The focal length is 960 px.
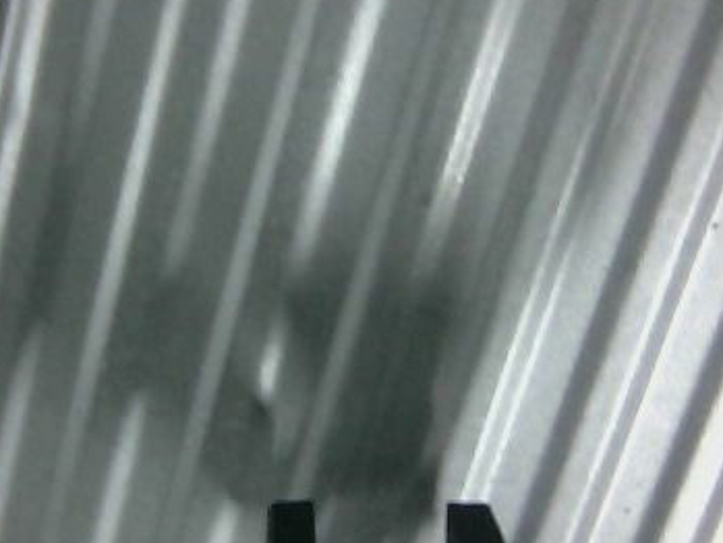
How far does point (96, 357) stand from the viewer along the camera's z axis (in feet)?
0.540

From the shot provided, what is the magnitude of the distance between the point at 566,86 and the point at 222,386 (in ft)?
0.249

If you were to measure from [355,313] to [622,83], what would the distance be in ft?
0.187

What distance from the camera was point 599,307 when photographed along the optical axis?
0.536ft

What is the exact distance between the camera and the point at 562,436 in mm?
170

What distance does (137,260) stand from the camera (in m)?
0.160

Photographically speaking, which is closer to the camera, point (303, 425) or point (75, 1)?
point (75, 1)

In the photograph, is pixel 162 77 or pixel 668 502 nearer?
pixel 162 77

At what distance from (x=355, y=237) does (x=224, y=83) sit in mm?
33

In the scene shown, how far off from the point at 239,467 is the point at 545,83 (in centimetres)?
8.3

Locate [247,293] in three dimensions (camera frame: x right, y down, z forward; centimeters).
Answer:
(-1.9, 0.4, 16.2)

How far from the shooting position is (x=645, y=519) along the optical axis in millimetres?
174

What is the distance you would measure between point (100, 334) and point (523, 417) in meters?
0.074

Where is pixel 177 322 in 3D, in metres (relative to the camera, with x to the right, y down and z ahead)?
(-0.031, 0.009, 0.163)

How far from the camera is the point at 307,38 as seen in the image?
15.1cm

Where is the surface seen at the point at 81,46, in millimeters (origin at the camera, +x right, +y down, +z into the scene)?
(-45, -36, 150)

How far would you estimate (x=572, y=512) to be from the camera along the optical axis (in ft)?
0.569

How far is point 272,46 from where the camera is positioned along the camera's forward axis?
151 mm

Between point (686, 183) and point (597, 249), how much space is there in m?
0.018

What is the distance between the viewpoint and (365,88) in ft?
0.502
